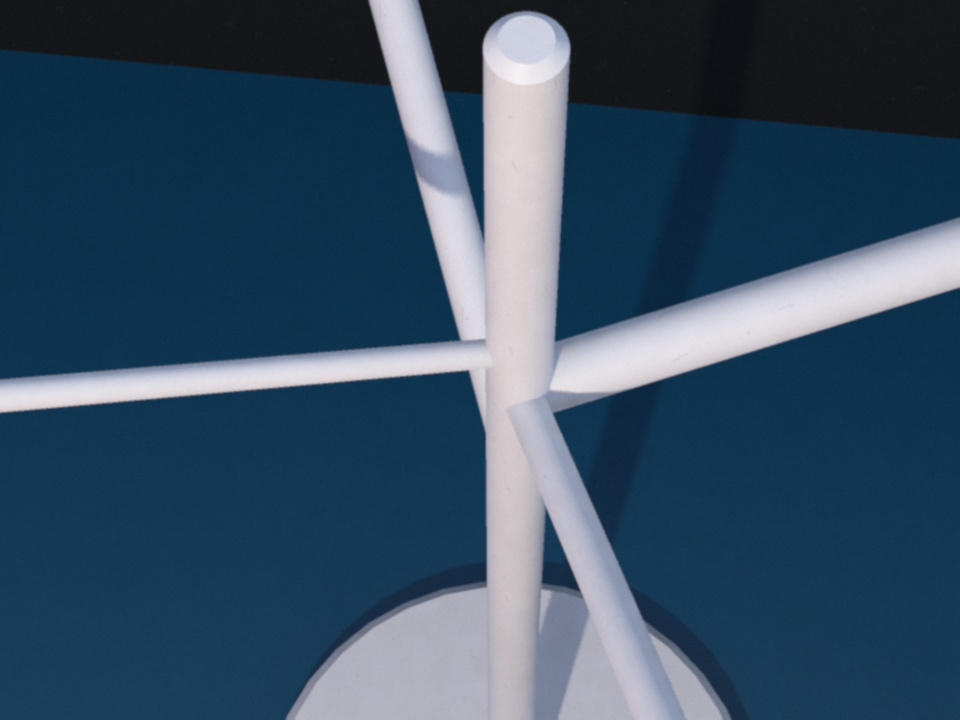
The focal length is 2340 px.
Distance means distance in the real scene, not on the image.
The distance separating the spot at 868,525 and the spot at 111,644 is roughly 242 mm.
The spot at 567,663 is at a depth of 712 mm.
The distance between the lens and the spot at 535,387 is 411 mm.
Seen from the camera, of the spot at 733,297 and the spot at 55,530 the further one is the spot at 55,530.
In camera coordinates, the spot at 111,644 has a depth of 730 mm.
From where the picture was taken, the spot at 868,525 is about 745 mm away.
